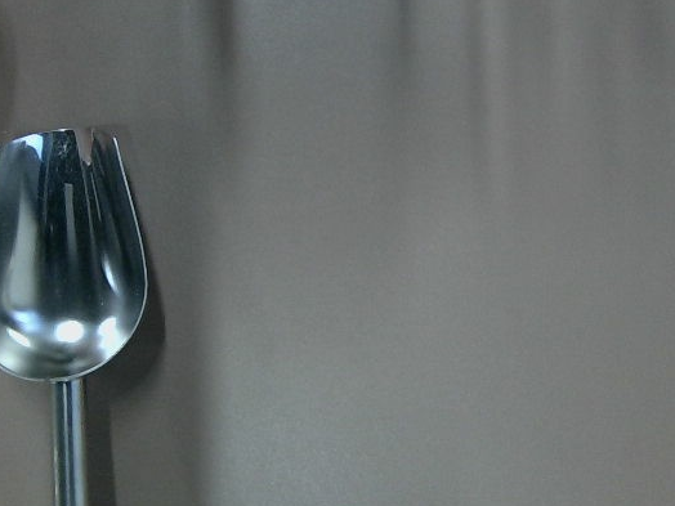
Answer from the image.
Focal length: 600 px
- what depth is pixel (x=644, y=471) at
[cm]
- 39.1cm or so.
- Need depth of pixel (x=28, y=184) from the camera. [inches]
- I'd estimate 13.3in.
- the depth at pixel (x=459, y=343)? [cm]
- 38.1cm.
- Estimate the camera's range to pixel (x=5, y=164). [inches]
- Approximately 13.2in.
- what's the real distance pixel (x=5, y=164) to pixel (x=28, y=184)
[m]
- Just about 0.018m.
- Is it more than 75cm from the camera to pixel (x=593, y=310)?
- No.
